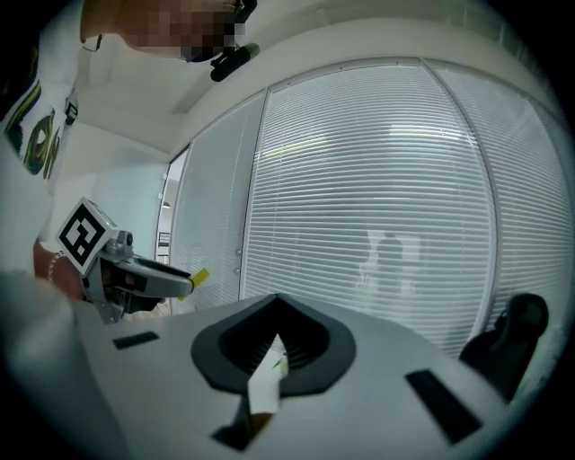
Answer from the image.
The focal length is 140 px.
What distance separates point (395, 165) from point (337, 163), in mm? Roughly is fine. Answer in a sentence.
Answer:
The direct distance between point (395, 165) and point (337, 163) works out to 226 mm.
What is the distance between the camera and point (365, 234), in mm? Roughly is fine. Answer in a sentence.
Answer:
The camera is separated from point (365, 234) by 431 mm.
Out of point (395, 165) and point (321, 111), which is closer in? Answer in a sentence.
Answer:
Looking at point (395, 165) and point (321, 111), the camera sits closer to point (395, 165).
